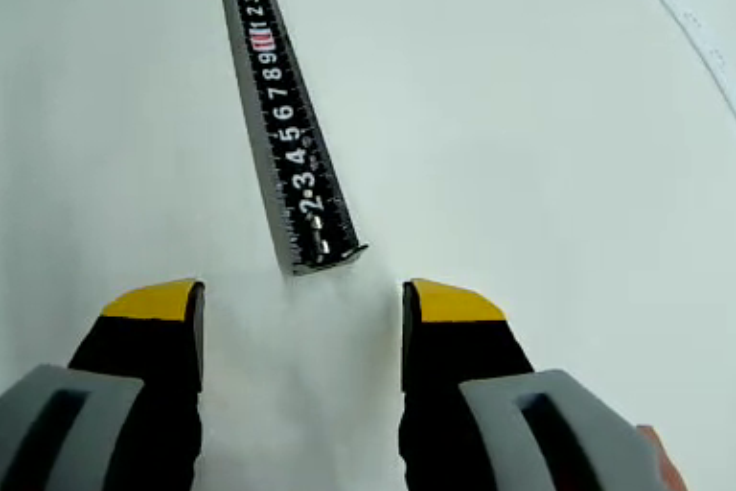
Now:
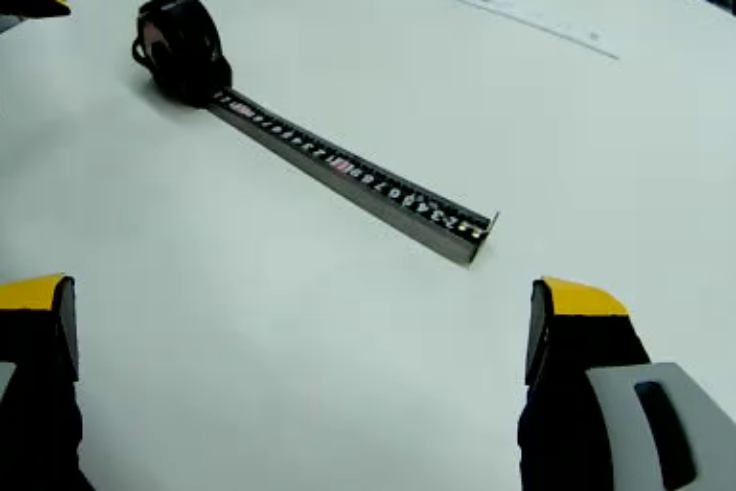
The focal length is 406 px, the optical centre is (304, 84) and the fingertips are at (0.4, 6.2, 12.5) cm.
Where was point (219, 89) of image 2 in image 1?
out of view
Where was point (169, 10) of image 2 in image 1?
out of view
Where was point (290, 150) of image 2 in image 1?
out of view
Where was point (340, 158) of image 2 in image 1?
[269, 29]
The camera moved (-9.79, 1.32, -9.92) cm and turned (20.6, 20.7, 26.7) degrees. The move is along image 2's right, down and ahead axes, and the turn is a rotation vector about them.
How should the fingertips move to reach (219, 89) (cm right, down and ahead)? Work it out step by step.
Match in image 1: out of view, so can't triangulate
Depth by eye ~ 33.1 cm
Right of the camera ~ -7.1 cm
Down from the camera ~ 0.4 cm
From the fingertips = (right, down, depth) - fingertips = (-7.1, 0.4, 33.1) - (0.4, 6.2, 12.5) = (-7.5, -5.8, 20.6) cm
If I closed now, would that point be between the fingertips? no
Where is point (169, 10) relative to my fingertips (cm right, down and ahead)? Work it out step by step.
Match in image 1: out of view, so can't triangulate
Depth by eye ~ 30.3 cm
Right of the camera ~ -10.6 cm
Down from the camera ~ -5.8 cm
From the fingertips = (right, down, depth) - fingertips = (-10.6, -5.8, 30.3) - (0.4, 6.2, 12.5) = (-11.0, -12.0, 17.8) cm
If I closed now, would that point be between the fingertips? no
